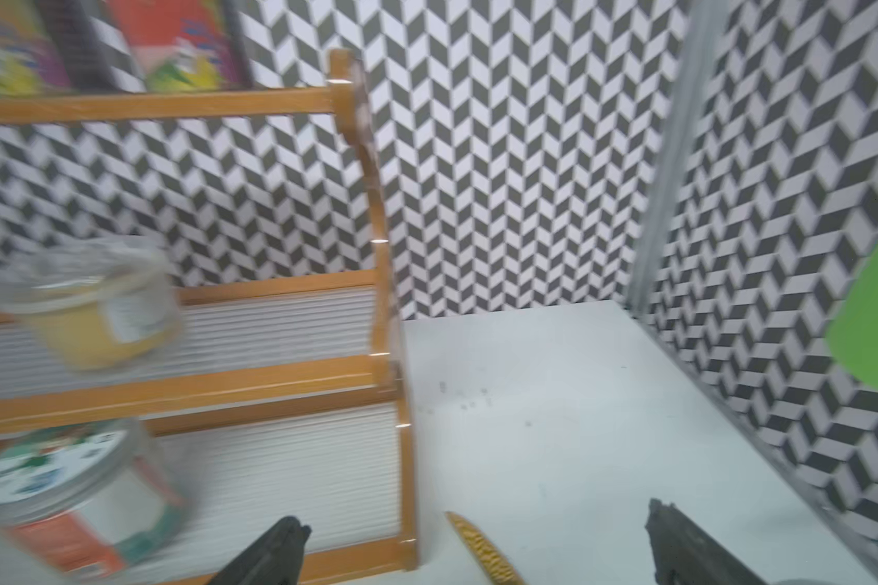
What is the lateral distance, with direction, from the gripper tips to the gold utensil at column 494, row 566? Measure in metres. right by 0.028 m
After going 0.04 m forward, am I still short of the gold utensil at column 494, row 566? yes
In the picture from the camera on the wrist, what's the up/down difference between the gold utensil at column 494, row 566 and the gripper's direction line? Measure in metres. down by 0.201 m
